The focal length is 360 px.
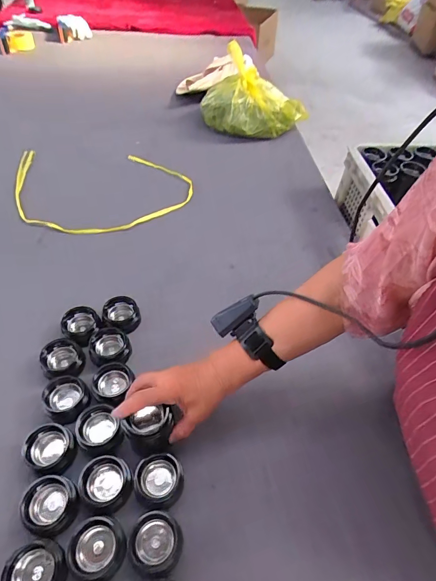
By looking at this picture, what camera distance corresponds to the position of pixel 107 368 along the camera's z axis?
0.593 metres

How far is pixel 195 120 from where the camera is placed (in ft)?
3.865

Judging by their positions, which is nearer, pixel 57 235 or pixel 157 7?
pixel 57 235

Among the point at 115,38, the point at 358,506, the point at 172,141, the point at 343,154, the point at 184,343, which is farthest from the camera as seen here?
the point at 343,154

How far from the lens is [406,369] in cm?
31.1

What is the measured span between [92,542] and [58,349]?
298 millimetres

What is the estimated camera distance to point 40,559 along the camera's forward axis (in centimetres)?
43.0

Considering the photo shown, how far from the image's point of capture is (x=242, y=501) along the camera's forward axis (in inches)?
19.92

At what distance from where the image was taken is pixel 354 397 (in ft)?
1.981

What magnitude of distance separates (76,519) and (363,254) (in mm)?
486

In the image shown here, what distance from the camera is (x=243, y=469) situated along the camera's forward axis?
1.738 ft

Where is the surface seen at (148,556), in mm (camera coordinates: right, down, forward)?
(-85, 326, 434)

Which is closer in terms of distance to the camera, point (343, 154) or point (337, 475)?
point (337, 475)

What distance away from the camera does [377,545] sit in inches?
19.25

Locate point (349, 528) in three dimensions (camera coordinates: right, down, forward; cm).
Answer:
(18.6, 33.8, 50.3)

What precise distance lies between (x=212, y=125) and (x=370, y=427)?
957mm

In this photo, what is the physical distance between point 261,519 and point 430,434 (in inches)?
12.76

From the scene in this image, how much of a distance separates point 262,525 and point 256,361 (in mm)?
229

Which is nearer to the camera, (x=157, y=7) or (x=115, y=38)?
(x=115, y=38)

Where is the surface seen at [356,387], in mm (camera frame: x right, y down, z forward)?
(236, 166, 610)

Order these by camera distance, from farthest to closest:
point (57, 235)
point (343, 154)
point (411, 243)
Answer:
point (343, 154) → point (57, 235) → point (411, 243)

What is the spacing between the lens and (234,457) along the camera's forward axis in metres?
0.535

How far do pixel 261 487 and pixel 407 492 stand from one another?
0.721ft
